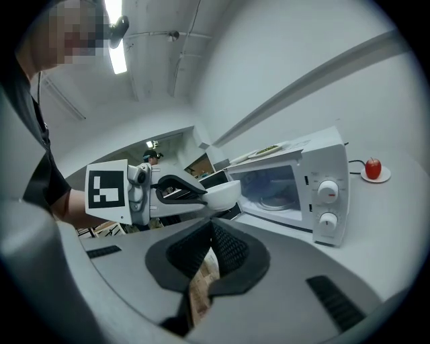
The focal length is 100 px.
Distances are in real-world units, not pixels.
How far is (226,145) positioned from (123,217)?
7.571 ft

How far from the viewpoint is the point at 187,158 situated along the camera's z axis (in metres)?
4.901

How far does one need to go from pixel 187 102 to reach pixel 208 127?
1.053 m

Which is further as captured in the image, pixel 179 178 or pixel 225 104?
pixel 225 104

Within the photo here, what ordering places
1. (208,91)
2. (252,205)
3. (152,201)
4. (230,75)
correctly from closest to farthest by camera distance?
(152,201), (252,205), (230,75), (208,91)

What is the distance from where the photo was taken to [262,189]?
55.3 cm

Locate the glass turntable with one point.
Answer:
(271, 202)

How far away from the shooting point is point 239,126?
1731 millimetres

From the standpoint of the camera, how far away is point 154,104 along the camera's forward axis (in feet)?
6.974

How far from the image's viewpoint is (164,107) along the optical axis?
2233mm

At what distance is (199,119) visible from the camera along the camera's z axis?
2.516 metres

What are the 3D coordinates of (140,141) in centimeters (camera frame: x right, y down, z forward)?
(-167.5, -64.9, 201.6)

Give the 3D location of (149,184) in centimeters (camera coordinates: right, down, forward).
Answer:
(-10.8, 2.5, 15.5)

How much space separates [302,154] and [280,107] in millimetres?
1322

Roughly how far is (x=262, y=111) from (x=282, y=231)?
1494mm

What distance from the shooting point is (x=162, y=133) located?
7.230ft

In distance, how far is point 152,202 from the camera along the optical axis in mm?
150

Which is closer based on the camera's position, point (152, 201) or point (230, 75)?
point (152, 201)
